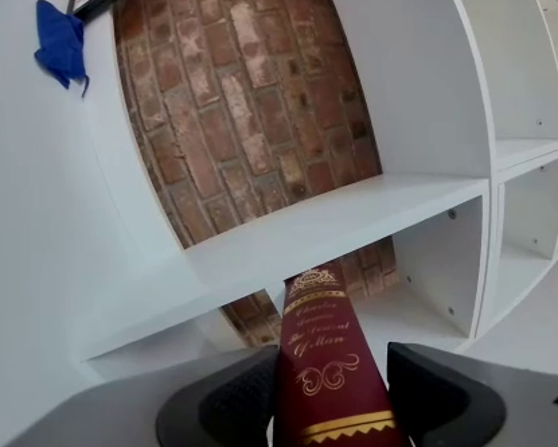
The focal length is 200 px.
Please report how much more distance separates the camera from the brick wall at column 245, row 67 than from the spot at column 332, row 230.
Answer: The range offset of the brick wall at column 245, row 67 beyond the spot at column 332, row 230 is 20.9cm.
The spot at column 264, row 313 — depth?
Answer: In camera coordinates, the spot at column 264, row 313 has a depth of 50.7cm.
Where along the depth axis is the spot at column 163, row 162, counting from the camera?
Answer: The z-distance from the camera to the spot at column 163, row 162 is 41.0cm.
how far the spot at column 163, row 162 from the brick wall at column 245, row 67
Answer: The direct distance between the spot at column 163, row 162 and the brick wall at column 245, row 67 works out to 24.7cm.
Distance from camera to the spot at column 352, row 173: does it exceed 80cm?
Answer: no
